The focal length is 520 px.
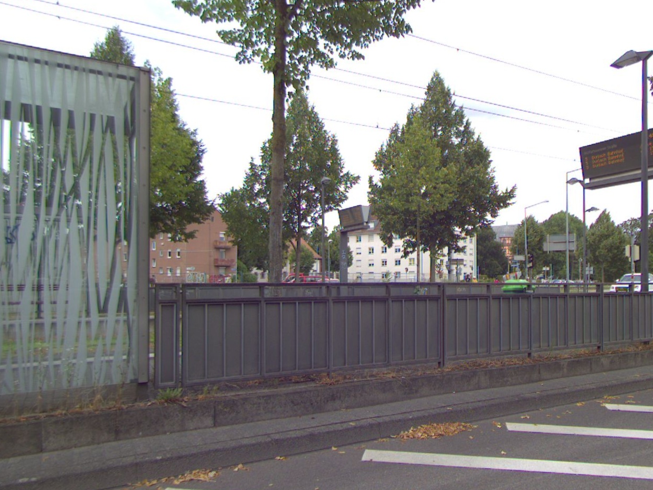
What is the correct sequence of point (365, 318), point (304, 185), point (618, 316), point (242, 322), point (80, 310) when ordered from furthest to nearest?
point (304, 185)
point (618, 316)
point (365, 318)
point (242, 322)
point (80, 310)

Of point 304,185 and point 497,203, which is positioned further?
point 497,203

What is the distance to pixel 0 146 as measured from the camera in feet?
13.6

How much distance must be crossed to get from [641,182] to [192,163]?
2178 centimetres

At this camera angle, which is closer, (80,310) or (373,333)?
(80,310)

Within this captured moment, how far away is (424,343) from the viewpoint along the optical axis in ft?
18.9

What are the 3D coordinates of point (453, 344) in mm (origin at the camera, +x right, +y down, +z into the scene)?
(1487, 1106, 5905)

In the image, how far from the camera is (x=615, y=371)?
646 centimetres

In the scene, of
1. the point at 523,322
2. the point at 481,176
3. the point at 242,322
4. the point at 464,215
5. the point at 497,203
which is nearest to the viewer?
the point at 242,322

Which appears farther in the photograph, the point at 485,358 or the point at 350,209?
the point at 350,209

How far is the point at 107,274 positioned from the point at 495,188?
3556 cm

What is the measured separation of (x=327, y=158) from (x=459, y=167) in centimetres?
834

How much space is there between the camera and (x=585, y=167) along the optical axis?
9.63 metres

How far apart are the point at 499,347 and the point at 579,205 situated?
2202cm

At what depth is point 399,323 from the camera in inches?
220

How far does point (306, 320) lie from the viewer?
509 centimetres

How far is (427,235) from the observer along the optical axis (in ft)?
114

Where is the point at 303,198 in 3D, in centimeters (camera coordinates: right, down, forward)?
(-125, -256, 3025)

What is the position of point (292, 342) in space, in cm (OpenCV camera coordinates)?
(-32, 90, 499)

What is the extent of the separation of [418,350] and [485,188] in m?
33.0

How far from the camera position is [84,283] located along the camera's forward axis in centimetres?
435

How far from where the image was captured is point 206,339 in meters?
4.67

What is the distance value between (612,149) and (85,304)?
889 centimetres
